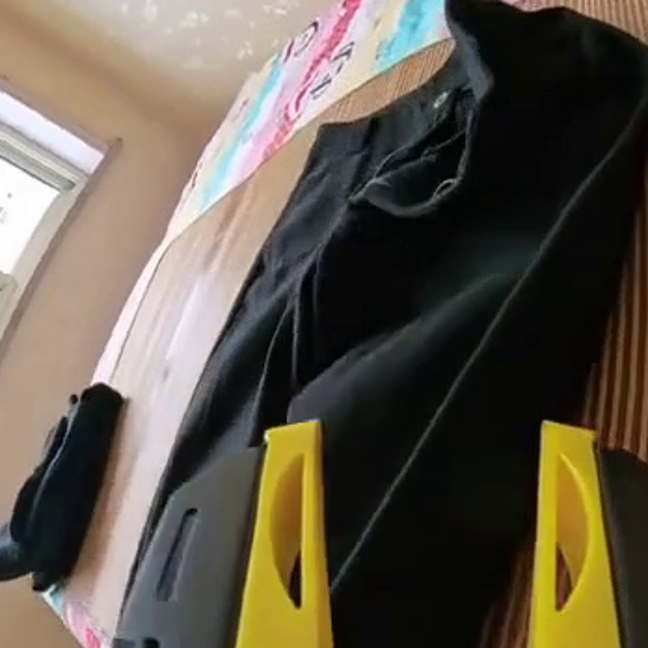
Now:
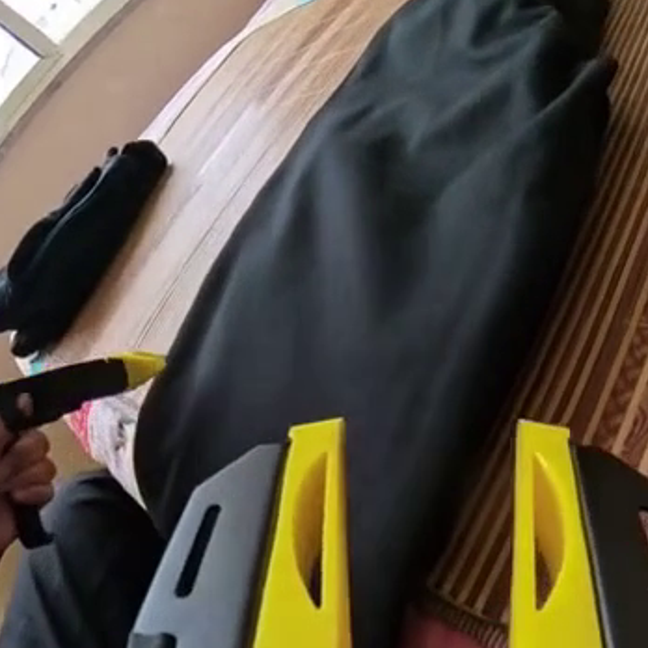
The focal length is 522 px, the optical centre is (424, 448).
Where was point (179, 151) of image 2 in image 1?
[131, 381]
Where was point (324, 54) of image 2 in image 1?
[220, 285]
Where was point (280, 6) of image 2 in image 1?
[189, 213]
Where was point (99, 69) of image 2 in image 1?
[53, 291]
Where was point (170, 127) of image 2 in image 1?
[119, 357]
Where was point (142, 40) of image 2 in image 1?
[83, 257]
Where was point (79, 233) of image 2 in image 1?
[62, 484]
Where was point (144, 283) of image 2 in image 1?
[123, 530]
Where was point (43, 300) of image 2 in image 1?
[47, 548]
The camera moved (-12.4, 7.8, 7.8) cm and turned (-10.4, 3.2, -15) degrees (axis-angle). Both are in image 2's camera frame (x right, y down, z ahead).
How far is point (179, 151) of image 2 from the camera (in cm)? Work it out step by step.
Same point in image 1: (131, 381)
Lens distortion: too large to triangulate
Depth by eye ~ 75.9 cm
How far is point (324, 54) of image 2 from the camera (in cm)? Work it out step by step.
Same point in image 1: (220, 285)
Lens distortion: too large to triangulate
Depth by eye ~ 58.1 cm
